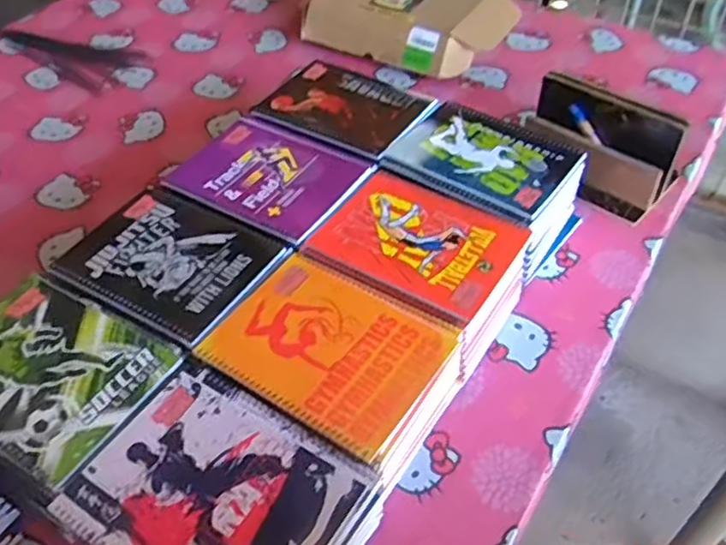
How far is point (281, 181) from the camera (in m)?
0.783
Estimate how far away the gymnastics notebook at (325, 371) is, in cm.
61.7
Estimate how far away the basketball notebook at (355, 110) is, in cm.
87.1
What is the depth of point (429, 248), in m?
0.706
